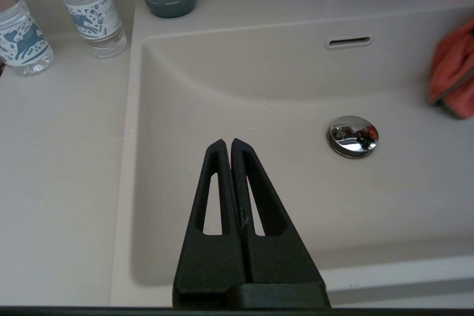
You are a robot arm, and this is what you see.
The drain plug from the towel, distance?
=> roughly 12.5 centimetres
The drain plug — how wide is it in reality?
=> roughly 5.6 centimetres
